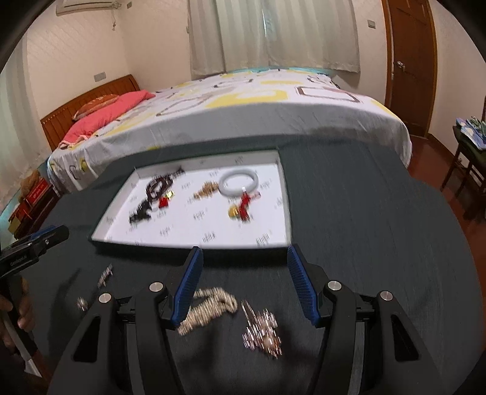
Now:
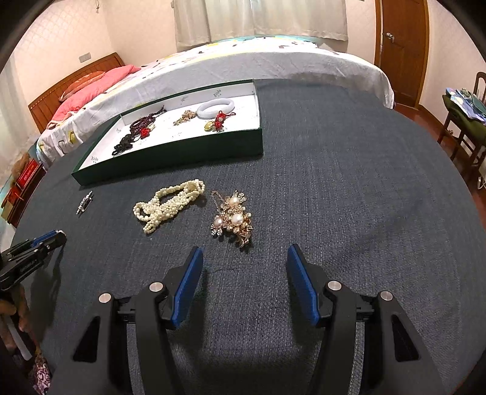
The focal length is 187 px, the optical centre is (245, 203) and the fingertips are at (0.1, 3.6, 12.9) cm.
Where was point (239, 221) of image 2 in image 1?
[270, 345]
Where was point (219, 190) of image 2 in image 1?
[249, 302]
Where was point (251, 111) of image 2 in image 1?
[276, 193]
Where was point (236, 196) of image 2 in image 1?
[266, 318]
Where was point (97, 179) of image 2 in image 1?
[115, 250]
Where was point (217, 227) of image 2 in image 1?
[250, 341]
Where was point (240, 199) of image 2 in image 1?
[270, 322]
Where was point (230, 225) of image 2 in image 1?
[262, 345]
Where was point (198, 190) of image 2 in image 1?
[231, 306]
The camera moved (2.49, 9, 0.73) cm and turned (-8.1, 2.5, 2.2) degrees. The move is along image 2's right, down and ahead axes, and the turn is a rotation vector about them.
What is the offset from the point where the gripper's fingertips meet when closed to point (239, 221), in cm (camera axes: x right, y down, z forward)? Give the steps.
Same point in image 1: (270, 345)
Lens distortion: too large to triangulate
Depth by eye ≈ 13.6 cm
Right of the camera = (x - centre x) × depth / focal length = (239 - 245) × 13.6 / 187 = -0.4 cm
Down from the camera = (y - centre y) × depth / focal length = (221 - 203) × 13.6 / 187 = 1.3 cm
Offset = (right, down, depth) - fingertips = (-0.4, 1.3, 13.6) - (0.1, 3.6, 12.9) = (-0.5, -2.3, 0.7) cm
If I closed now, would that point be between the fingertips? no
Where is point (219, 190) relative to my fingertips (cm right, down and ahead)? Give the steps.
Same point in image 1: (249, 302)
Lens distortion: too large to triangulate
Depth by eye ≈ 18.4 cm
Right of the camera = (x - centre x) × depth / focal length = (219 - 245) × 18.4 / 187 = -2.6 cm
Down from the camera = (y - centre y) × depth / focal length = (190 - 203) × 18.4 / 187 = -1.3 cm
Offset = (right, down, depth) - fingertips = (-2.6, -1.3, 18.4) - (0.1, 3.6, 12.9) = (-2.7, -4.9, 5.5) cm
If I closed now, would that point be between the fingertips? no
